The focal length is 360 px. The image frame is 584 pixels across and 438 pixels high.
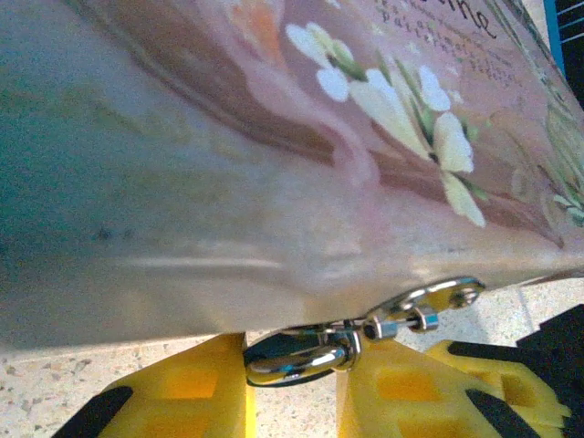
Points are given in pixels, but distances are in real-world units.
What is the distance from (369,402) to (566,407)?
10.8 cm

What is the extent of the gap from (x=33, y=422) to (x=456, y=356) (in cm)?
16.1

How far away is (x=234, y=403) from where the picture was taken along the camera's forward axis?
6.6cm

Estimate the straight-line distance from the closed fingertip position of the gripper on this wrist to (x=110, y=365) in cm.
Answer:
9.7

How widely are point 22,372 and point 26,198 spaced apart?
14.1cm

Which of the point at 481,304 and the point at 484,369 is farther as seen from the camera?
the point at 481,304

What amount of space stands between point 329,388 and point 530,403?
0.116m

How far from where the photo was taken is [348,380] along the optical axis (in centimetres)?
7.1

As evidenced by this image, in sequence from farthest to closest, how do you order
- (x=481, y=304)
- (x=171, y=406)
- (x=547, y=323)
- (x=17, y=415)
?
(x=481, y=304), (x=547, y=323), (x=17, y=415), (x=171, y=406)

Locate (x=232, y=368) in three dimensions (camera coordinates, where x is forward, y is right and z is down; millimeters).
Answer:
(70, -12, 30)

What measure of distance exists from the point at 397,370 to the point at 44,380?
0.135m

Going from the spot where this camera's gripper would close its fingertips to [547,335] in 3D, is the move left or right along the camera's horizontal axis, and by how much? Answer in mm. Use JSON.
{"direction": "right", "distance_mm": 110}

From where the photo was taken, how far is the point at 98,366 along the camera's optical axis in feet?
0.471

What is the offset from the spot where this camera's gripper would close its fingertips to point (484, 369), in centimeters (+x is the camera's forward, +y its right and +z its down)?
(3.6, 7.0, 2.1)

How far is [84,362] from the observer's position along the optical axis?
0.141 meters

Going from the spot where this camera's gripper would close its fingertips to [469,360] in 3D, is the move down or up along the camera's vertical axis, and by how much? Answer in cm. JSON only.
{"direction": "down", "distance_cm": 1.9}

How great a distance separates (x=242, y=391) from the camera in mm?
71

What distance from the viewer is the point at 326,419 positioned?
211 millimetres

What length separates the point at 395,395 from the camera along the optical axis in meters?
0.069

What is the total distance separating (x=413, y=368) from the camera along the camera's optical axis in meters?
0.070

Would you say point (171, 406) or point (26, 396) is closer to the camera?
point (171, 406)

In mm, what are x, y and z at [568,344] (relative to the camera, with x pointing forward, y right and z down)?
(143, 113, 51)

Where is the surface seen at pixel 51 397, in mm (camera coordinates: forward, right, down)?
(134, -92, 68)

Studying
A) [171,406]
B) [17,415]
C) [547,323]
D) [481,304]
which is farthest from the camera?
[481,304]

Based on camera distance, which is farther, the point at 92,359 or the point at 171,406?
the point at 92,359

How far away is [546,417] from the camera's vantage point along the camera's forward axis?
0.117 meters

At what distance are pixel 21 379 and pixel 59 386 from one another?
1.3 centimetres
